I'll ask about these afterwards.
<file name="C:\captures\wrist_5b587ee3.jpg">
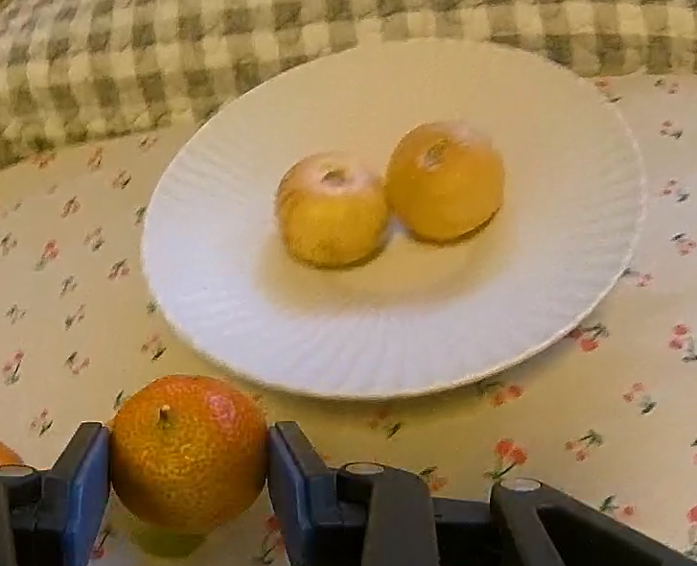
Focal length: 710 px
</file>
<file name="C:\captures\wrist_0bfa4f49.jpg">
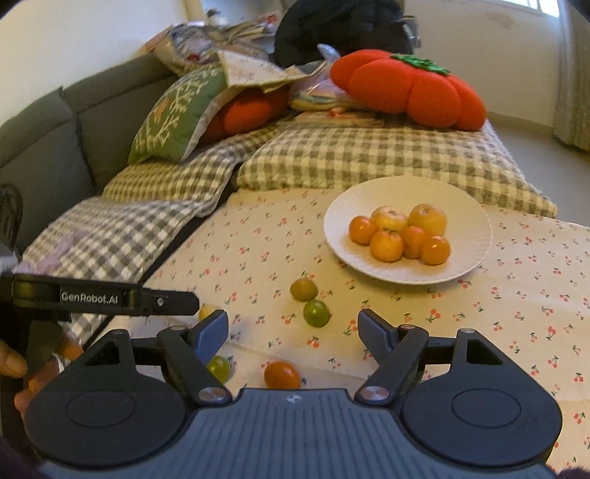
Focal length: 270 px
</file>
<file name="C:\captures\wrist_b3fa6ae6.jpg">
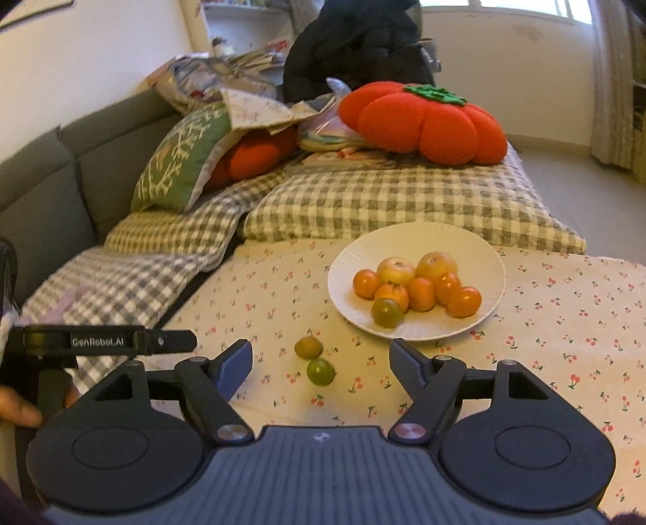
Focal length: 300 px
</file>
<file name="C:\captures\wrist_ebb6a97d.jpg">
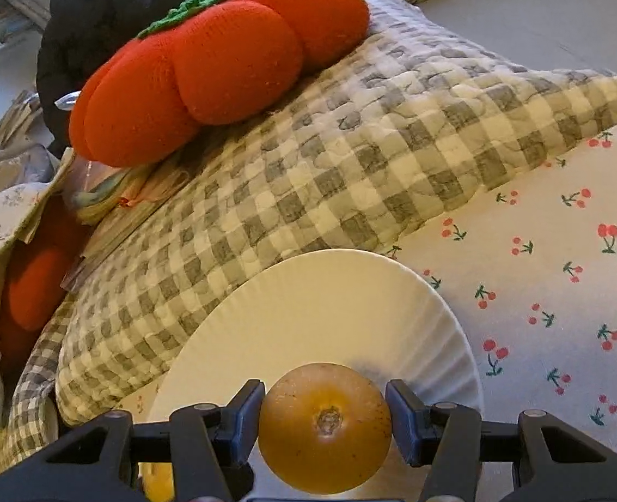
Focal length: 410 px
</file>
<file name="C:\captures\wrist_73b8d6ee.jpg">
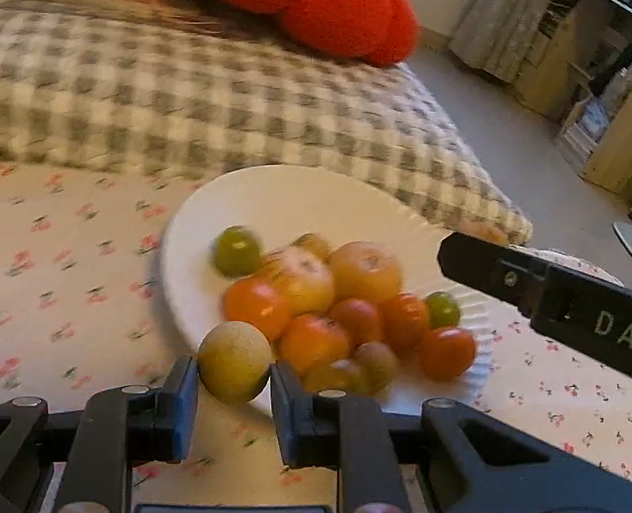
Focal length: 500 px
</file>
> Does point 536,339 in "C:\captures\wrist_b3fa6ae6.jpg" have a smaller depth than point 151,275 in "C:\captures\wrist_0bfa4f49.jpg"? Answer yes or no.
Yes.
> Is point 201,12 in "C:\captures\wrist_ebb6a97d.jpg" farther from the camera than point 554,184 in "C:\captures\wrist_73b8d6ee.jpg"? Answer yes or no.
No.
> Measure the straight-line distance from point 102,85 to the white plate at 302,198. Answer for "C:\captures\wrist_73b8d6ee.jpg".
Approx. 17.2 cm.
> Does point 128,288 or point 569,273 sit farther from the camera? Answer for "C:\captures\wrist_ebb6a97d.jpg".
Point 128,288.
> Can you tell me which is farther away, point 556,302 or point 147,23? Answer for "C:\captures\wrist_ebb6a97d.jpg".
Point 147,23.
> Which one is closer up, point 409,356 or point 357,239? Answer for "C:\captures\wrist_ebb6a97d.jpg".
Point 409,356.
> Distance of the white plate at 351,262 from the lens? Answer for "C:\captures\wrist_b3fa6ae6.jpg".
Approx. 39.2 cm.
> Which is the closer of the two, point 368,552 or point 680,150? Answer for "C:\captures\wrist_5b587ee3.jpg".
Point 368,552.
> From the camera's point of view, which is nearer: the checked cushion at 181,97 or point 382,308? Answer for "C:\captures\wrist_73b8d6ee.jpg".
Point 382,308.
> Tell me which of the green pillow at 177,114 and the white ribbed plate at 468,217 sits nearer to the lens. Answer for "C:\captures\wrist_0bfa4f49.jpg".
The white ribbed plate.
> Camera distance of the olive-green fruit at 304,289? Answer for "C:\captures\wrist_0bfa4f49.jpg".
Approx. 30.2 cm.
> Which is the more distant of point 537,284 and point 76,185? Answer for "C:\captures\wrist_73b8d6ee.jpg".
Point 76,185.
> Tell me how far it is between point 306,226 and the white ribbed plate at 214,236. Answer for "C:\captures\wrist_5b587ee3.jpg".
Approx. 4.6 cm.
